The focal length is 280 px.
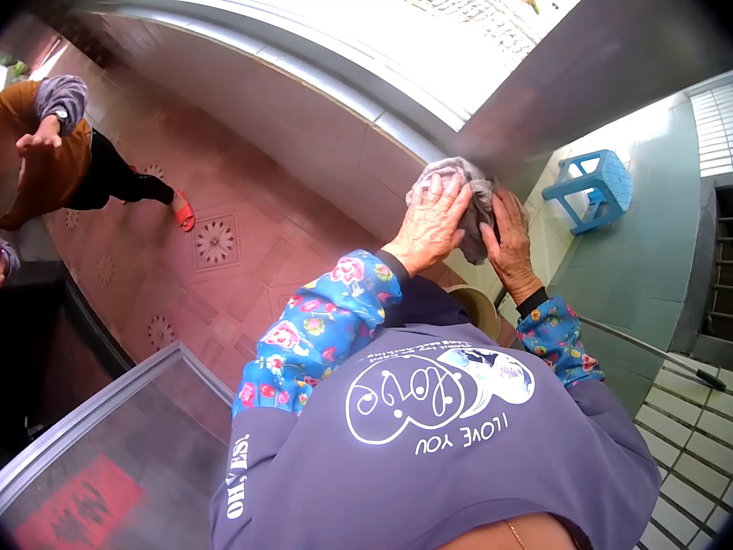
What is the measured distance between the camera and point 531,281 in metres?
0.382

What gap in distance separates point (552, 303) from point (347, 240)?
3.209 ft

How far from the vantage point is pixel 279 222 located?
1208 millimetres

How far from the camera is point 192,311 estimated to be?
46.51 inches

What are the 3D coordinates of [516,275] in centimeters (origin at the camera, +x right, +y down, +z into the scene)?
(22.7, 0.0, 38.5)

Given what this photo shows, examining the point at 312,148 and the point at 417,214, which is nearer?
the point at 417,214

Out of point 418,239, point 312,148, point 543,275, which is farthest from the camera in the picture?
point 543,275

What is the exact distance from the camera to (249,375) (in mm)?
244

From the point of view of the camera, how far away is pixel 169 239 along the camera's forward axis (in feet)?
3.664

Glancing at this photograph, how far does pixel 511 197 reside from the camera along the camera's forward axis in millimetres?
385

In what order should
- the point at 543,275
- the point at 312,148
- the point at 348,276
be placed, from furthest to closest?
the point at 543,275
the point at 312,148
the point at 348,276

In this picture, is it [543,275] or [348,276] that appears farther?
[543,275]

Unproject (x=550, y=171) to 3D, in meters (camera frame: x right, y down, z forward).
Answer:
(1.000, -0.571, 1.228)

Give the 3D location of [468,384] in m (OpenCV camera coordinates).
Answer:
(0.077, 0.083, 0.194)

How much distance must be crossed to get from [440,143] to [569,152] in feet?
4.664

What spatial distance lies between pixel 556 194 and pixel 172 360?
1.993 metres

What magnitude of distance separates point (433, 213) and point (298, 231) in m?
0.923

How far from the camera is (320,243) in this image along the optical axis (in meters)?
1.236

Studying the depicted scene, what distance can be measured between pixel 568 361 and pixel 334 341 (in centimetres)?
32.0

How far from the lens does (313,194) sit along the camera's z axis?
1.183 meters

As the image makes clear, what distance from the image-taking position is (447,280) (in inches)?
49.04

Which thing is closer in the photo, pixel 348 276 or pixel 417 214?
pixel 348 276

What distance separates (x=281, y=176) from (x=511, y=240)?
1025mm
